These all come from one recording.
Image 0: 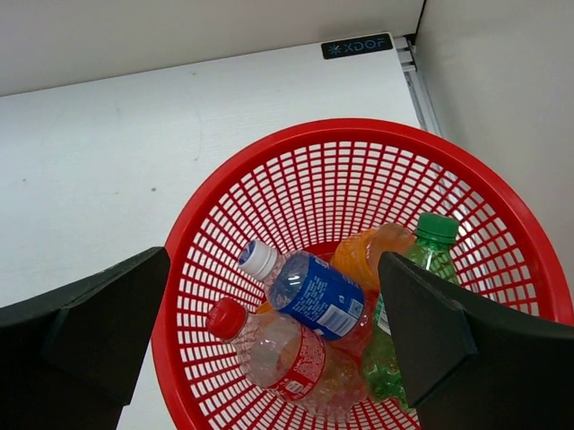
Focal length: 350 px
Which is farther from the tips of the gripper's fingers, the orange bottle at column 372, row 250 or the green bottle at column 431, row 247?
the orange bottle
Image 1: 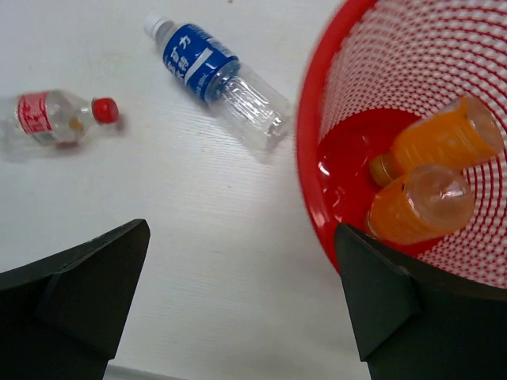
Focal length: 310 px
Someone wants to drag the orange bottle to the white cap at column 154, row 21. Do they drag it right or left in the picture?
left
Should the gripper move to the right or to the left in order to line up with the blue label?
left
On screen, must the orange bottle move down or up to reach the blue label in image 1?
up
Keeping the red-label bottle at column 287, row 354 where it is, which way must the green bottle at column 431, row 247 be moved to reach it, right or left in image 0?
left
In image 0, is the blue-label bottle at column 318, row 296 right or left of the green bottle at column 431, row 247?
left
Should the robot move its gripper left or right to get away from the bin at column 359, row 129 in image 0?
left
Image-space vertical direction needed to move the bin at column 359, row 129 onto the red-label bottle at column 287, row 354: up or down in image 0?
down
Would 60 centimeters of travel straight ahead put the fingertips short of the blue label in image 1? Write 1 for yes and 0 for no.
0
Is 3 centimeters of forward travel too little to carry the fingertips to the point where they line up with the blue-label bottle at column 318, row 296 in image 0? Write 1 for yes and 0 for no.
1
